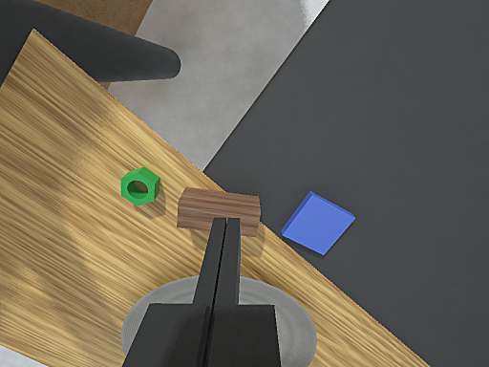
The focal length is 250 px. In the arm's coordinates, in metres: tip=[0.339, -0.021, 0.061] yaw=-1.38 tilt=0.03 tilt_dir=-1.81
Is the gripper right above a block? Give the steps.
Block: at (217, 205)
Spot straight below the gripper: (235, 153)
Error right in the image ≈ -0.017 m
Error up in the image ≈ -0.041 m
Image right, in the arm's axes = (cos(yaw), sin(yaw)) = (cos(-1.38), sin(-1.38)) = (0.190, -0.982)
Image up, in the arm's axes = (-sin(yaw), cos(yaw)) = (0.982, 0.190)
Move = error right × image right + error up × image up = -0.017 × (0.190, -0.982) + (-0.041) × (0.982, 0.190) = (-0.043, 0.009) m
New position = tip + move = (0.339, -0.021) + (-0.043, 0.009) = (0.296, -0.012) m
Distance to move = √((-0.043)² + 0.009²) = 0.044 m
Lined up (within 0.02 m)? 0.044 ≥ 0.02, so no
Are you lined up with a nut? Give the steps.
Nut: at (137, 193)
Spot straight below the gripper: (235, 153)
Error right in the image ≈ -0.101 m
Error up in the image ≈ -0.039 m
Image right, in the arm's axes = (cos(yaw), sin(yaw)) = (cos(-1.38), sin(-1.38)) = (0.190, -0.982)
Image up, in the arm's axes = (-sin(yaw), cos(yaw)) = (0.982, 0.190)
Move = error right × image right + error up × image up = -0.101 × (0.190, -0.982) + (-0.039) × (0.982, 0.190) = (-0.057, 0.092) m
New position = tip + move = (0.339, -0.021) + (-0.057, 0.092) = (0.282, 0.071) m
Distance to move = √((-0.057)² + 0.092²) = 0.108 m
Lined up (within 0.02 m)? 0.108 ≥ 0.02, so no
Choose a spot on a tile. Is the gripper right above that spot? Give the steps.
Tile: at (317, 224)
Spot straight below the gripper: (235, 153)
Error right in the image ≈ 0.089 m
Error up in the image ≈ -0.077 m
Image right, in the arm's axes = (cos(yaw), sin(yaw)) = (cos(-1.38), sin(-1.38)) = (0.190, -0.982)
Image up, in the arm's axes = (-sin(yaw), cos(yaw)) = (0.982, 0.190)
Move = error right × image right + error up × image up = 0.089 × (0.190, -0.982) + (-0.077) × (0.982, 0.190) = (-0.059, -0.102) m
New position = tip + move = (0.339, -0.021) + (-0.059, -0.102) = (0.280, -0.123) m
Distance to move = √((-0.059)² + (-0.102)²) = 0.118 m
Lined up (within 0.02 m)? 0.118 ≥ 0.02, so no
